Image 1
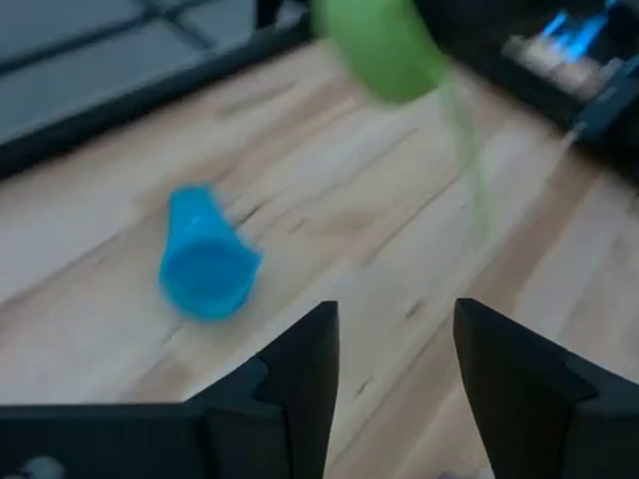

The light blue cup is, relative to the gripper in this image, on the left.
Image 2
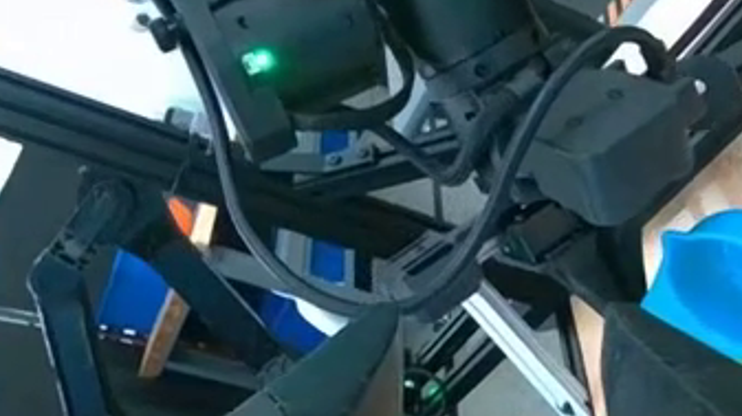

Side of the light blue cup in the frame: right.
